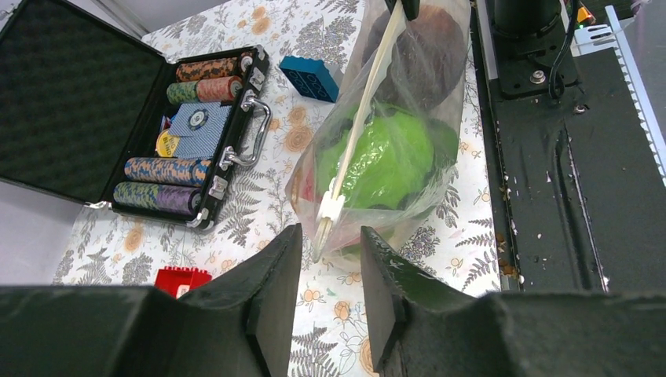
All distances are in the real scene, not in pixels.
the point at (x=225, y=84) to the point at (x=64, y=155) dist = 10.9 inches
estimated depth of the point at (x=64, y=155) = 20.5 inches
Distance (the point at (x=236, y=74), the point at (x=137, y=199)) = 9.7 inches
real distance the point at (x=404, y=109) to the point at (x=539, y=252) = 8.2 inches
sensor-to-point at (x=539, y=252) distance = 11.9 inches
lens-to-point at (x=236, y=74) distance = 21.4 inches
